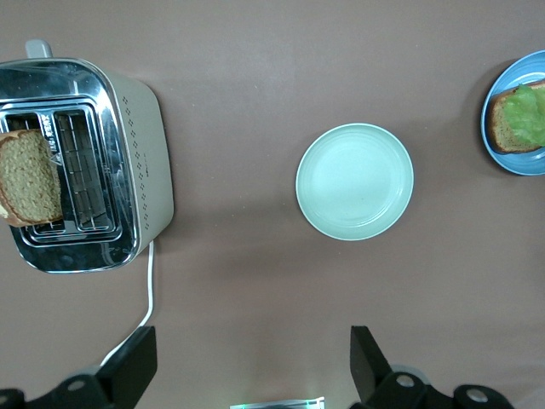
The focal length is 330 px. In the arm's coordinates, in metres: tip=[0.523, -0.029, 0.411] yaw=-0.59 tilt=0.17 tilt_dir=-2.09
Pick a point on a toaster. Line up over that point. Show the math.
Toaster: pixel (97, 117)
Where the gripper would land: (265, 181)
Gap right in the image ≈ -0.181 m
Gap up in the image ≈ 0.111 m
Image right, in the arm's axes = (cos(yaw), sin(yaw)) = (cos(-0.59), sin(-0.59)) = (0.831, -0.556)
Image up, in the arm's axes = (-sin(yaw), cos(yaw)) = (0.556, 0.831)
Move = gap right × image right + gap up × image up = -0.181 × (0.831, -0.556) + 0.111 × (0.556, 0.831) = (-0.089, 0.193) m
Target = tip + move = (0.523, -0.029) + (-0.089, 0.193) = (0.434, 0.164) m
Length of the move = √((-0.089)² + 0.193²) = 0.213 m
Lined up before moving (within 0.02 m)? 0.213 ≥ 0.02, so no
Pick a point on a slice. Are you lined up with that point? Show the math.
Slice: pixel (29, 179)
Where the gripper would land: (265, 181)
Gap right in the image ≈ -0.261 m
Gap up in the image ≈ 0.047 m
Image right, in the arm's axes = (cos(yaw), sin(yaw)) = (cos(-0.59), sin(-0.59)) = (0.831, -0.556)
Image up, in the arm's axes = (-sin(yaw), cos(yaw)) = (0.556, 0.831)
Move = gap right × image right + gap up × image up = -0.261 × (0.831, -0.556) + 0.047 × (0.556, 0.831) = (-0.191, 0.184) m
Target = tip + move = (0.523, -0.029) + (-0.191, 0.184) = (0.332, 0.155) m
Length of the move = √((-0.191)² + 0.184²) = 0.265 m
Lined up (within 0.02 m)? 0.265 ≥ 0.02, so no
